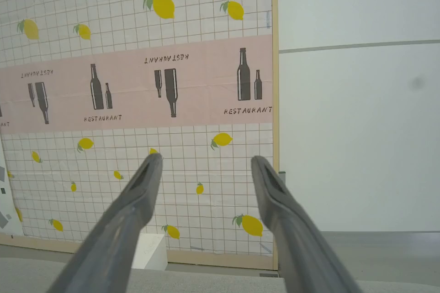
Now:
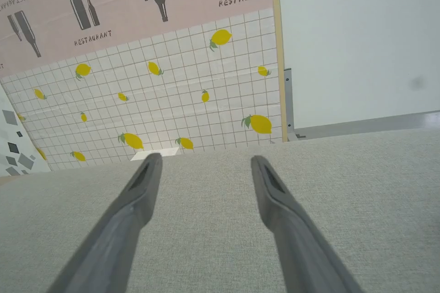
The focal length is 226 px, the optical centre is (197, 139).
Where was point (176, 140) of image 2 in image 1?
[163, 226]
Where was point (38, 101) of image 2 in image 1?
[32, 163]
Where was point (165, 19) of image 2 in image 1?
[173, 115]
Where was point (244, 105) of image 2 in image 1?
[237, 203]
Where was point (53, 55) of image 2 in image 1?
[60, 125]
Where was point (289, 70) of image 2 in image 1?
[284, 173]
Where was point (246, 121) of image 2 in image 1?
[237, 219]
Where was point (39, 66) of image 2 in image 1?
[44, 132]
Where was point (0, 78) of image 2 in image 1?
[2, 134]
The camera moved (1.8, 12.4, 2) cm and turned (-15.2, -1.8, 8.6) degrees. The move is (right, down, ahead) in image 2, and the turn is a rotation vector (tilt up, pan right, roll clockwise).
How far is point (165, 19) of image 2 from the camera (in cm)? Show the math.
Match in image 1: (173, 115)
Lens distortion: small
Without the rotation = (173, 115) rotated by (15.2, 1.8, -8.6) degrees = (171, 55)
Parallax in y = 55 − 19 = 36 px
Pixels from centre = 55 − 139 = -84 px
Depth = (focal length × move down − pixels from centre × move ahead) / parallax = (226 × 12.4 − (-84) × 2) / 36 = (2802.4 − (-168)) / 36 = 2970.4 / 36 = 82.5 cm
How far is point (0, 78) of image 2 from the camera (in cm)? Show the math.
Match in image 1: (2, 134)
Lens distortion: too large to triangulate
Estimated depth ≈ 104.3 cm
